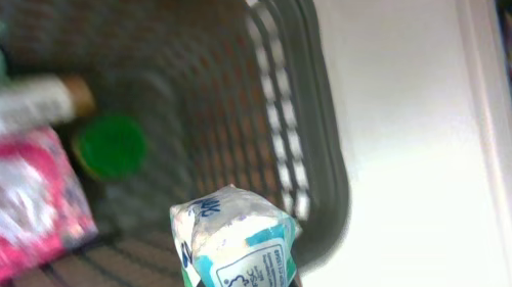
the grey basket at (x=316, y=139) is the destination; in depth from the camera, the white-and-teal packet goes farther
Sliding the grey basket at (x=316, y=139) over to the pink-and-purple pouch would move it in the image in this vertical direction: down.
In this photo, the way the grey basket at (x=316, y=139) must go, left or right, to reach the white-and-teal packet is left.
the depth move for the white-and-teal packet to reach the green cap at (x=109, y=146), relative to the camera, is farther
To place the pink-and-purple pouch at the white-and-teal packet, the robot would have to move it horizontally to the right in the image.
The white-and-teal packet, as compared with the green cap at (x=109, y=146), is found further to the right in the image.
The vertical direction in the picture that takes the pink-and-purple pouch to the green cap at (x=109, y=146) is up.
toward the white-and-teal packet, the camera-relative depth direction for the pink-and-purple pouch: closer
